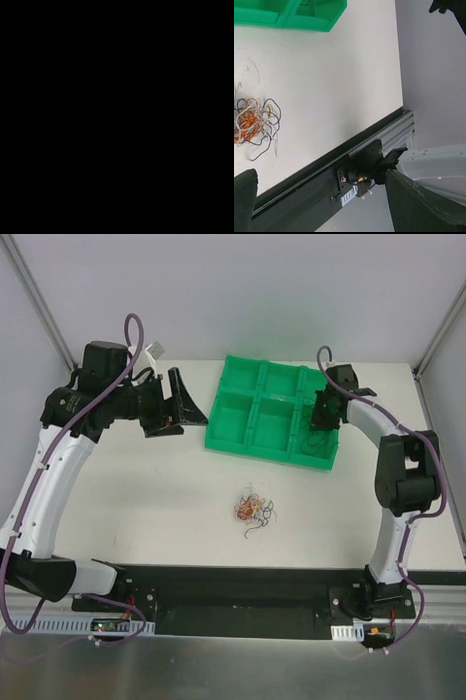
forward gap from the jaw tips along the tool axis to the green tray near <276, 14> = 35 cm
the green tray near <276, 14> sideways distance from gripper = 8 cm to the left
